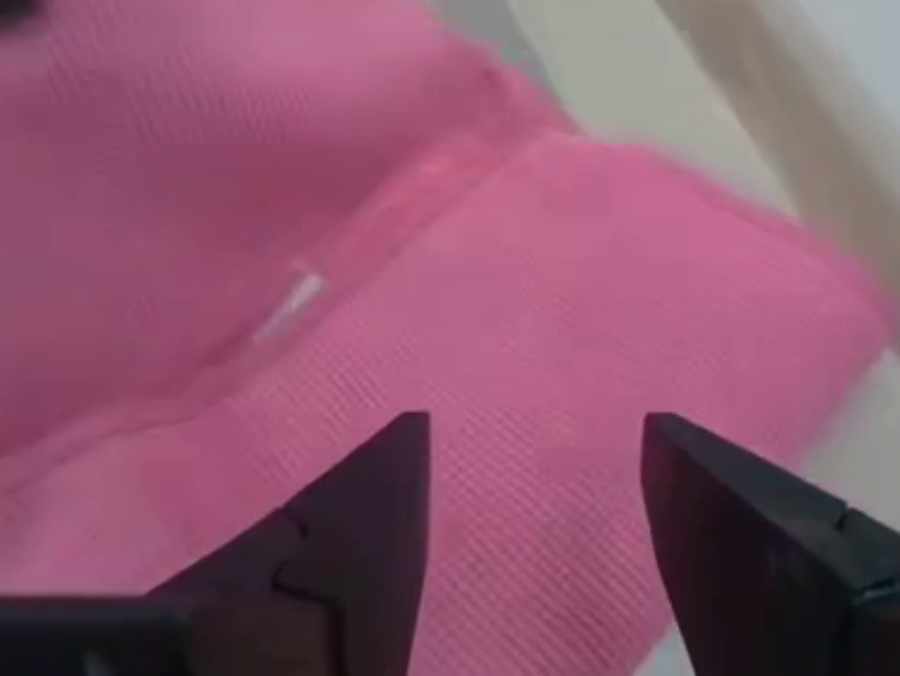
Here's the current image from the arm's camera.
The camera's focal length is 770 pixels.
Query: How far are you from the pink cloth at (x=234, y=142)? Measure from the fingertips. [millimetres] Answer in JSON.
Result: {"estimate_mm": 79}
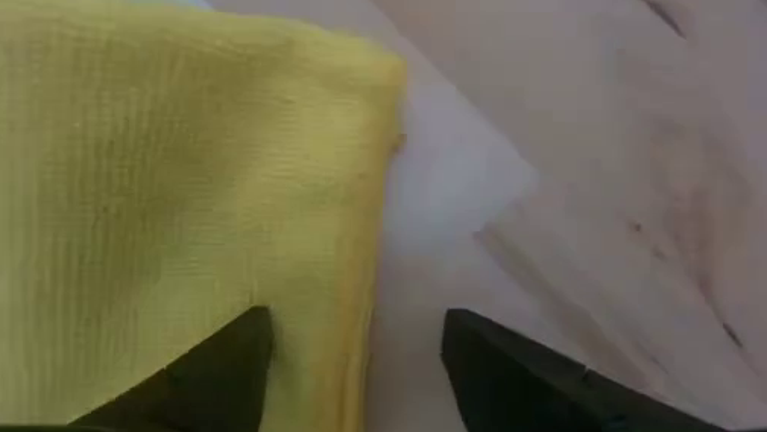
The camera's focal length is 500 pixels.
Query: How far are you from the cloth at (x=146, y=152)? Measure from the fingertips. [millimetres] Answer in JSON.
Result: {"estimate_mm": 60}
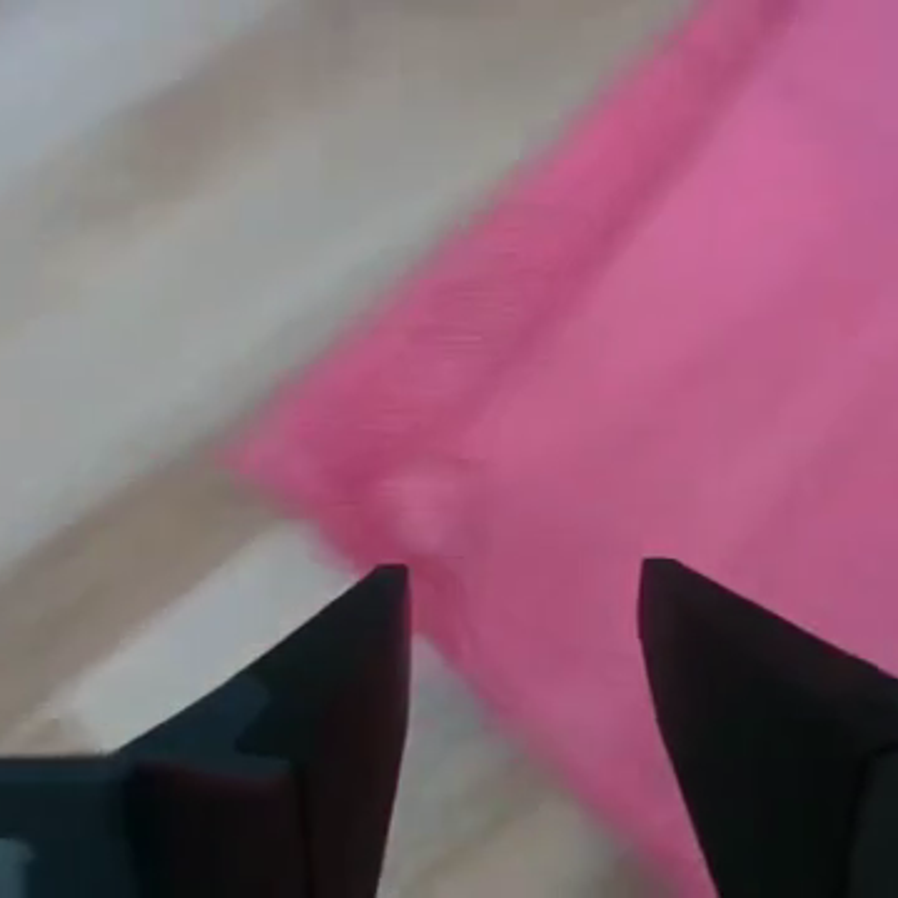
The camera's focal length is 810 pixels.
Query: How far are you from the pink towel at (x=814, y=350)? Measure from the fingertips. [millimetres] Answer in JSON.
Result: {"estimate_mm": 116}
